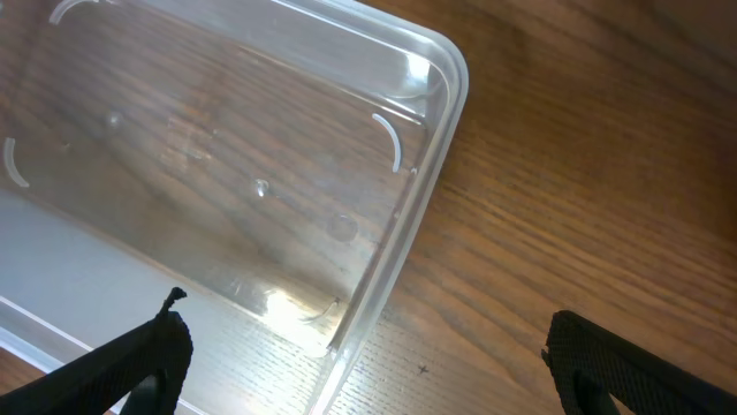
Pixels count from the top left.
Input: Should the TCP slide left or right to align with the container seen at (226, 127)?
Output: left
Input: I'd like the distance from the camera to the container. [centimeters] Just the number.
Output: 25.0
